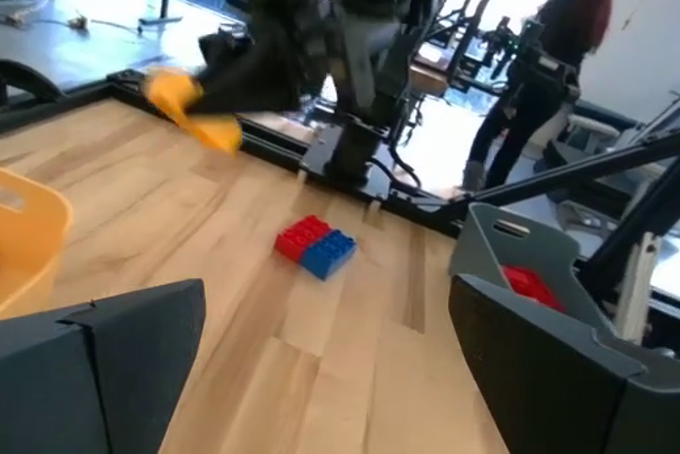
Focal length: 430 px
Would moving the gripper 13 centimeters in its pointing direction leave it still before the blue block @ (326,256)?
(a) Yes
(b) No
(a) Yes
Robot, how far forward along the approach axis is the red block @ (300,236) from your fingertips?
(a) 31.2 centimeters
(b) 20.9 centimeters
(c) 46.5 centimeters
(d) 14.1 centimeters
(a) 31.2 centimeters
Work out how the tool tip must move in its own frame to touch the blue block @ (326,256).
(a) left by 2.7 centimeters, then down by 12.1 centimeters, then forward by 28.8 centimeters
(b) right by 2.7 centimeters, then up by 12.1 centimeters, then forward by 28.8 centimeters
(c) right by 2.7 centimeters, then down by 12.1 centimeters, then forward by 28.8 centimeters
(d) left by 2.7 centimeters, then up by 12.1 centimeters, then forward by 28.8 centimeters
(c) right by 2.7 centimeters, then down by 12.1 centimeters, then forward by 28.8 centimeters
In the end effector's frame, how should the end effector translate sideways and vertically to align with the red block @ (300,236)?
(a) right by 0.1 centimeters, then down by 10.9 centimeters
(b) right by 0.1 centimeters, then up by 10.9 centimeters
(a) right by 0.1 centimeters, then down by 10.9 centimeters
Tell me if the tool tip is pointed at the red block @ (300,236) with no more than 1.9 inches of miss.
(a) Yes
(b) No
(b) No
